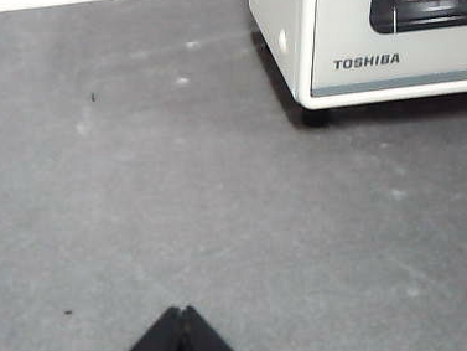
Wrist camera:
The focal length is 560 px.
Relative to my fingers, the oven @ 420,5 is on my right.
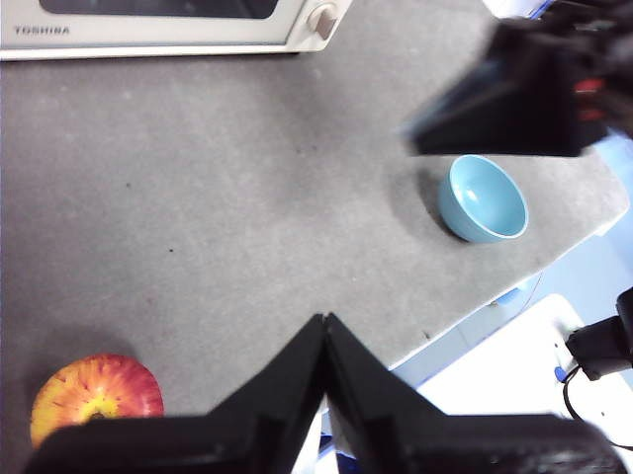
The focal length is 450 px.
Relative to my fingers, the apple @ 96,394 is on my left.
